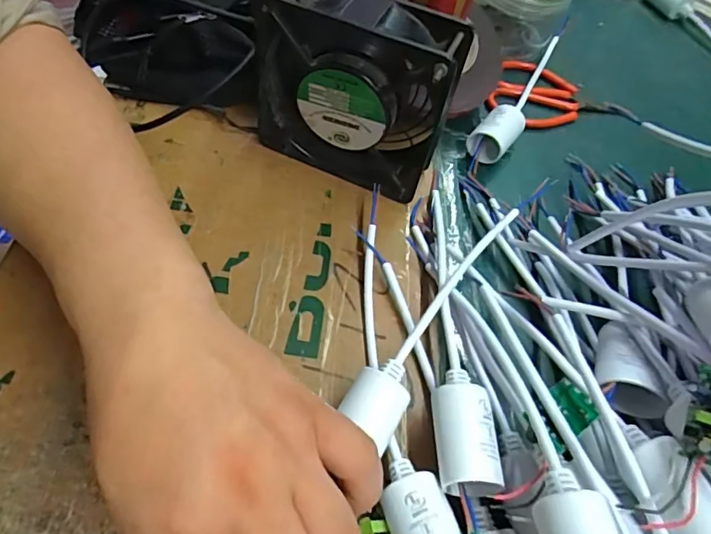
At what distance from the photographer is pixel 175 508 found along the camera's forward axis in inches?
6.83

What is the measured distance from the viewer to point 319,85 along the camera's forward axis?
0.979 ft

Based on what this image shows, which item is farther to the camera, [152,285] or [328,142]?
[328,142]

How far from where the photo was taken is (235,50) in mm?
365

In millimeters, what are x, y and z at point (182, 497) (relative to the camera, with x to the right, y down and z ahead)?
(-57, 73, 175)

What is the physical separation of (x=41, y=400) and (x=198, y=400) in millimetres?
123

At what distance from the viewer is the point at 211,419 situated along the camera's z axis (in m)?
0.190

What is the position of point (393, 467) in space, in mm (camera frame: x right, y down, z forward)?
(16, 90, 254)

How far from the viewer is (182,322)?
21.0 centimetres

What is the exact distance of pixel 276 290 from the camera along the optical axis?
0.311 meters

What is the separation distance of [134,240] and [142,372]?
62 millimetres

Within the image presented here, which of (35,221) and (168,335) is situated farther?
(35,221)

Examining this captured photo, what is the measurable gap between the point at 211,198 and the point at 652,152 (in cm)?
32.6

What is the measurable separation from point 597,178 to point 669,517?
253mm

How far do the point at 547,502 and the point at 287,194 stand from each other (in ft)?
0.745

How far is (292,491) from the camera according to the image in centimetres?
19.3

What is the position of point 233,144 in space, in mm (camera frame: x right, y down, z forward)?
(-91, -91, 364)

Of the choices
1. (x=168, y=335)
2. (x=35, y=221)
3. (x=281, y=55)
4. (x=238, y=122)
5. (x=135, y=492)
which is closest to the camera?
(x=135, y=492)

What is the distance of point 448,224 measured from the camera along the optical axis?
0.360 metres

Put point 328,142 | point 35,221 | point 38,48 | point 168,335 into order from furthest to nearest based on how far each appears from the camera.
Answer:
1. point 328,142
2. point 38,48
3. point 35,221
4. point 168,335

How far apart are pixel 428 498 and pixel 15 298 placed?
0.239 m

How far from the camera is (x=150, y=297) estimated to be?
211 mm

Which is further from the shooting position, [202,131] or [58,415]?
[202,131]
